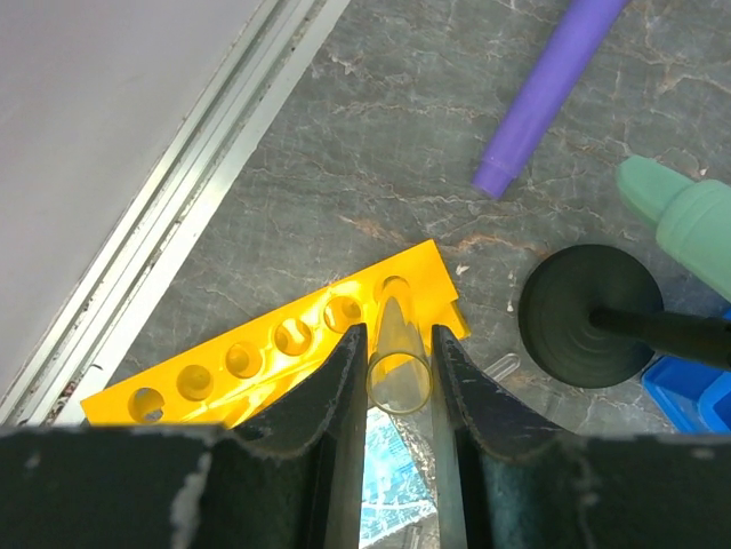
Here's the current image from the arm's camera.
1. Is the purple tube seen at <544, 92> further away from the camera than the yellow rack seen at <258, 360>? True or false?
True.
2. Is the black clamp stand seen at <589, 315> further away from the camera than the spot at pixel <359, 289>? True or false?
True.
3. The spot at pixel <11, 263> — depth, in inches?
Maybe 14.1 inches.
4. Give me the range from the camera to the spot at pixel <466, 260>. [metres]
Maybe 0.377 metres.
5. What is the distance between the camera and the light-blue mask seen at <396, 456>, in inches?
That's 14.9 inches.
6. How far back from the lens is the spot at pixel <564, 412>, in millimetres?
371 millimetres.
